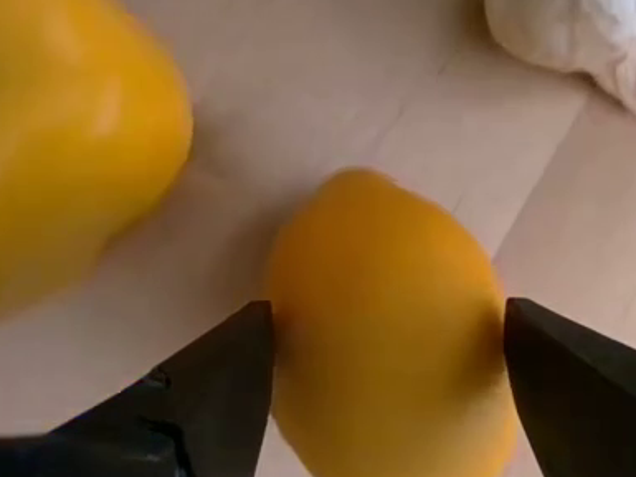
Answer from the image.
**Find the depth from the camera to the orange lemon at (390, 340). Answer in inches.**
Close to 3.9 in.

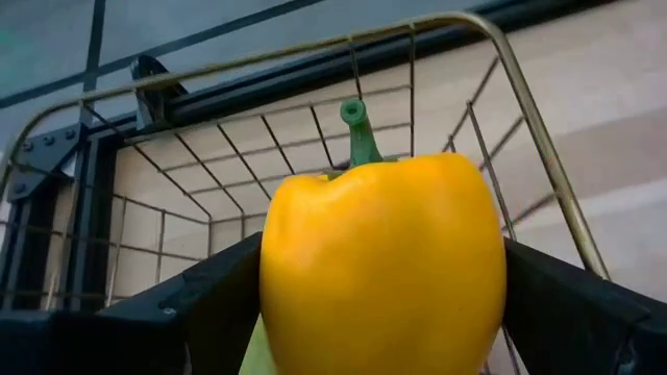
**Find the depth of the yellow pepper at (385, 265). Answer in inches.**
Close to 3.0 in.

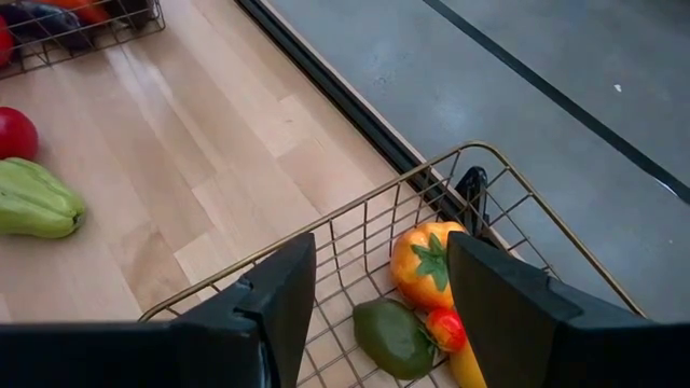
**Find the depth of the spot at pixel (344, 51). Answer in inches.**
Close to 62.1 in.

